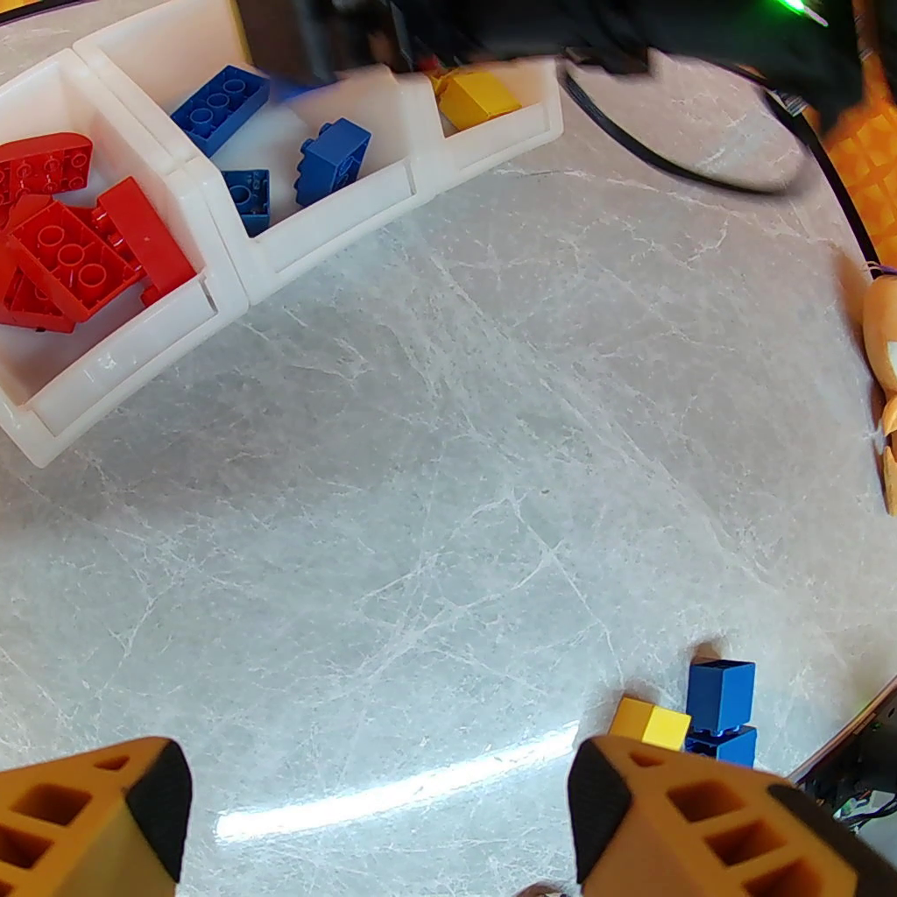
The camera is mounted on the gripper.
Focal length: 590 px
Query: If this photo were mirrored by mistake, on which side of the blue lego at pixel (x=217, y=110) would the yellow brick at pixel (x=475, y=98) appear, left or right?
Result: left
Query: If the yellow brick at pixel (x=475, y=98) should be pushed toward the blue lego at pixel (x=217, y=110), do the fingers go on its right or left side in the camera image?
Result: right
